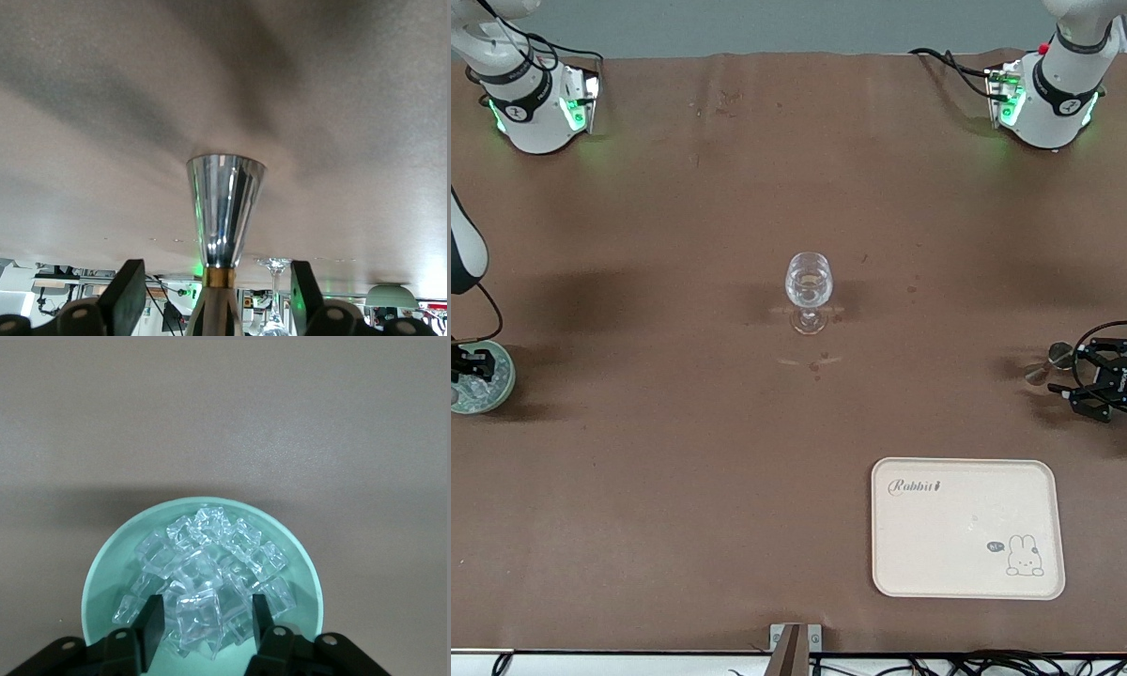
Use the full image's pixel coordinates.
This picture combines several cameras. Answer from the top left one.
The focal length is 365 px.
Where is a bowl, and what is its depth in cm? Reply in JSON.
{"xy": [395, 296], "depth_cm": 94.4}
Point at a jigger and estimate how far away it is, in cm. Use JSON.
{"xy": [223, 205], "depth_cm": 16.7}
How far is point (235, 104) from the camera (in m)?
0.121
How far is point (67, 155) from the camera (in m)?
0.176
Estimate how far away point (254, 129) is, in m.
0.138
